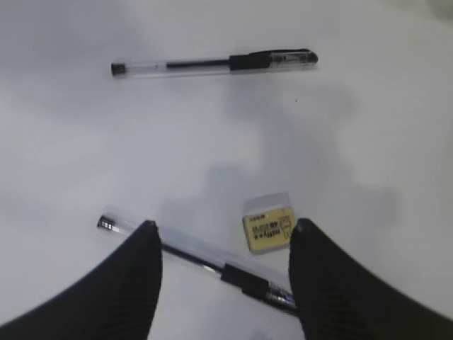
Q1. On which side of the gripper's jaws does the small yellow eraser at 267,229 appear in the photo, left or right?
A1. right

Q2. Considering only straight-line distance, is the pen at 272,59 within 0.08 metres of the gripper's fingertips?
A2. no

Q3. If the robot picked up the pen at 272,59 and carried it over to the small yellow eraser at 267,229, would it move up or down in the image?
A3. down

